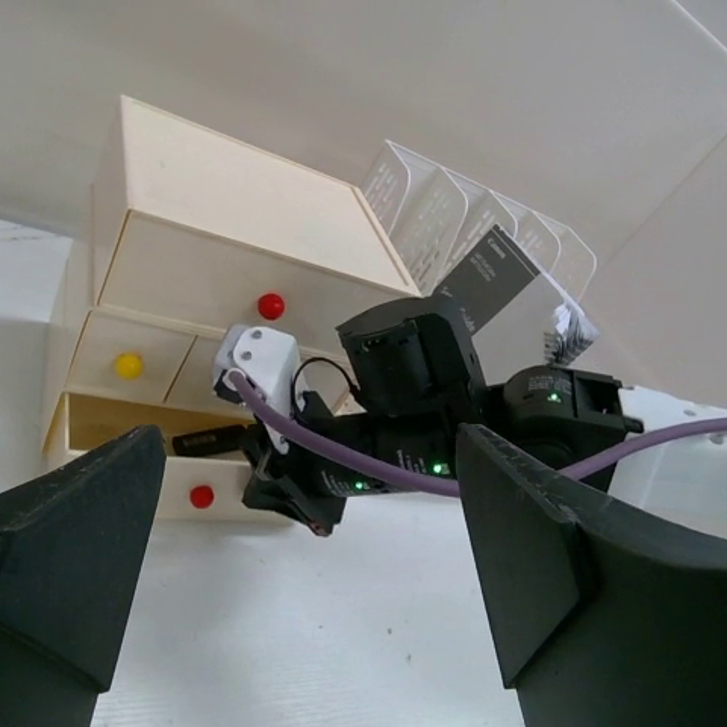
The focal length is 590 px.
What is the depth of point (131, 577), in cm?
12.7
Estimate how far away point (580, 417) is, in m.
0.319
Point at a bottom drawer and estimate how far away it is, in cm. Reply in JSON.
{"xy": [200, 485], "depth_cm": 45.4}
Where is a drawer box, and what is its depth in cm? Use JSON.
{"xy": [208, 223], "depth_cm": 37.7}
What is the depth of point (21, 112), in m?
0.608
